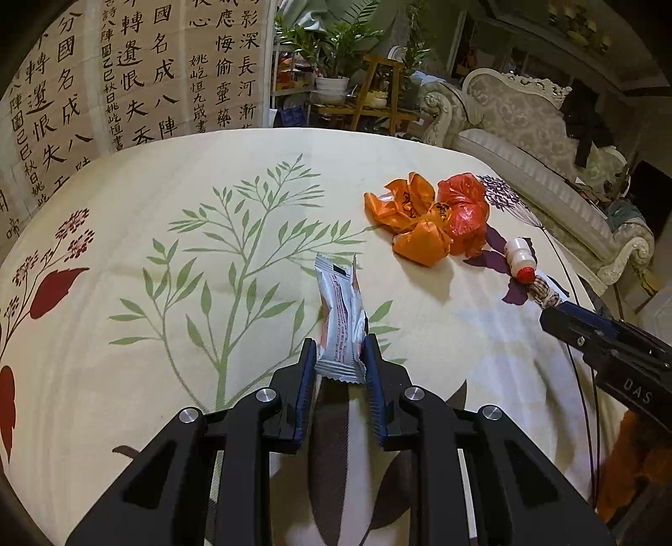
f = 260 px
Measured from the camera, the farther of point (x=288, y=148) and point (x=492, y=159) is point (x=492, y=159).
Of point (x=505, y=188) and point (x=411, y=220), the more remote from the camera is point (x=505, y=188).
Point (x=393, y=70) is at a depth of 0.85 m.
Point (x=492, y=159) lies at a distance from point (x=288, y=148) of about 1.41 m.
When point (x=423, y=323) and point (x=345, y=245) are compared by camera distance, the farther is point (x=345, y=245).
